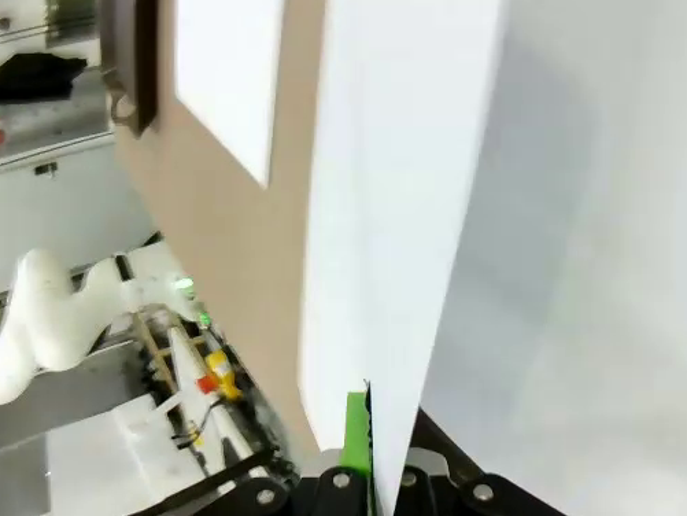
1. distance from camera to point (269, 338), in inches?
17.0 in
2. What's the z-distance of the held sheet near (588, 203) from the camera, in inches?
5.9 in
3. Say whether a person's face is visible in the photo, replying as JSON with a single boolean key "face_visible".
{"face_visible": false}
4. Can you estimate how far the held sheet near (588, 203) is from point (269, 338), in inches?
13.0 in
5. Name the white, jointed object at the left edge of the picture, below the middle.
a robot arm
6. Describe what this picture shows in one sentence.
A gripper at the bottom holds a white sheet over a brown surface where another white sheet lies, with a white robot arm and assorted clutter in the background on the left.
